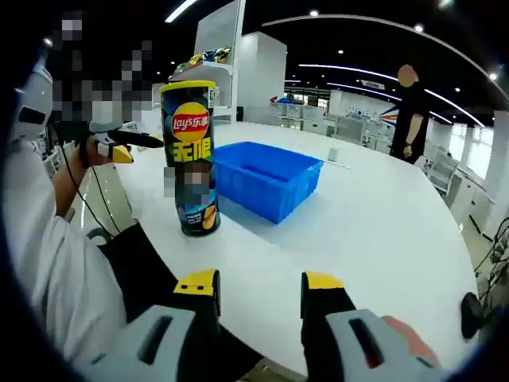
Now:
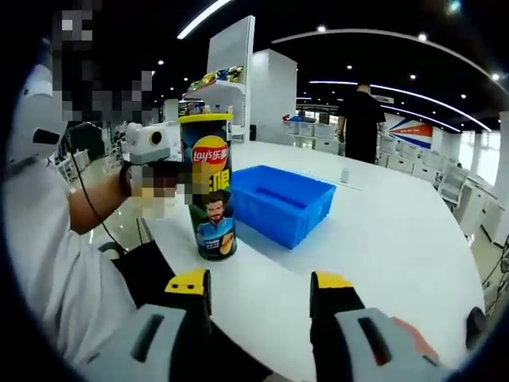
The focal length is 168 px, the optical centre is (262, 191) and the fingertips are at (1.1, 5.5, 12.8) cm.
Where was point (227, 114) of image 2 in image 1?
[209, 82]
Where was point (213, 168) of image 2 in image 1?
[193, 135]
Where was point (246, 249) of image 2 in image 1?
[229, 224]
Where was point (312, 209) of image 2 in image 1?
[299, 182]
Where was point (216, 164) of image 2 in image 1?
[197, 131]
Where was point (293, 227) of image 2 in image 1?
[278, 201]
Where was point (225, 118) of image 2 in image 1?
[206, 85]
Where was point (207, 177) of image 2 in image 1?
[188, 145]
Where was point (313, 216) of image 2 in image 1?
[300, 189]
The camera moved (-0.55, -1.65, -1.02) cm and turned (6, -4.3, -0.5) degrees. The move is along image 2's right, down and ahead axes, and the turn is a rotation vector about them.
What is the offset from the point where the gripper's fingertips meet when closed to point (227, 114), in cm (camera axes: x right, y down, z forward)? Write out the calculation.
In image 1: (209, 82)
Lens distortion: too large to triangulate
Estimated depth ≈ 16.9 cm
Right of the camera ≈ -3.9 cm
Down from the camera ≈ -8.5 cm
From the fingertips = (right, down, depth) - fingertips = (-3.9, -8.5, 16.9) - (1.1, 5.5, 12.8) = (-5.0, -14.0, 4.1) cm
Is that point where the fingertips would close? no
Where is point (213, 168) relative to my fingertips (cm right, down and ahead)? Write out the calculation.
In image 1: (193, 135)
Lens distortion: too large to triangulate
Estimated depth ≈ 18.3 cm
Right of the camera ≈ -5.6 cm
Down from the camera ≈ -2.7 cm
From the fingertips = (right, down, depth) - fingertips = (-5.6, -2.7, 18.3) - (1.1, 5.5, 12.8) = (-6.7, -8.2, 5.5) cm
Is that point where the fingertips would close? no
